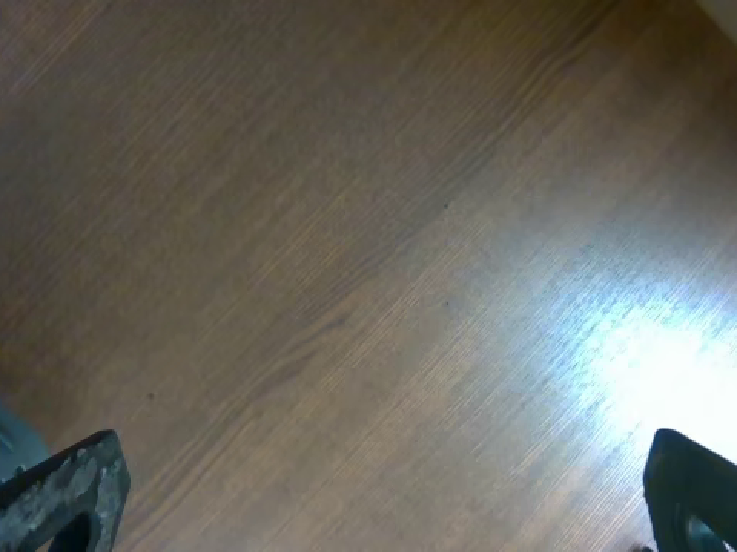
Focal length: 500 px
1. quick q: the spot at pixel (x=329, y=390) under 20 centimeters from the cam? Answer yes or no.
no
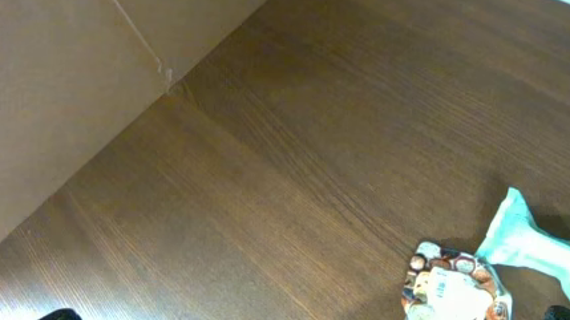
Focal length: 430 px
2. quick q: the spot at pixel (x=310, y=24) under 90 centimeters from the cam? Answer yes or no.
yes
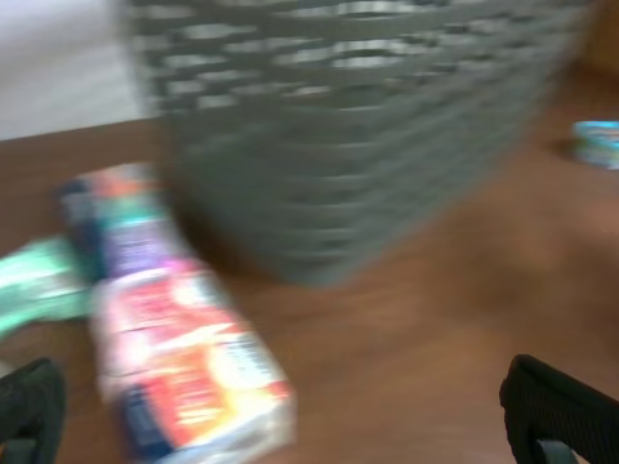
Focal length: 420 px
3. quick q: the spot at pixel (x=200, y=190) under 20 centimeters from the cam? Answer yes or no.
no
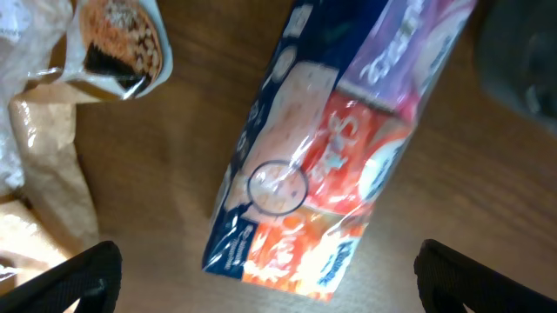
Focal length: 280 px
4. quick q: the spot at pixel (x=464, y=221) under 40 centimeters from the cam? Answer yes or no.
yes
